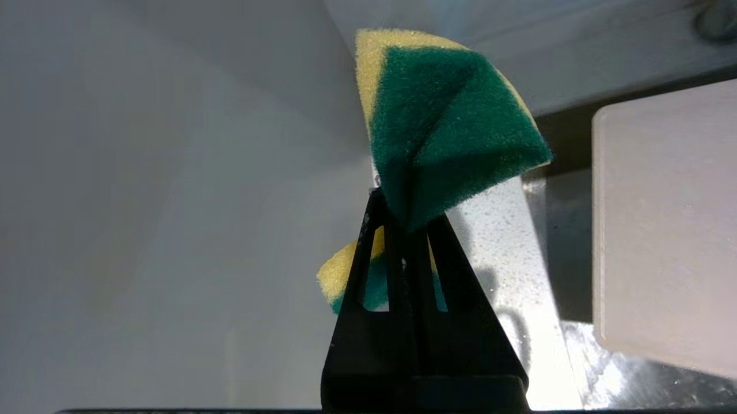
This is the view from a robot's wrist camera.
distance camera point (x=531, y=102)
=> Around 492mm.
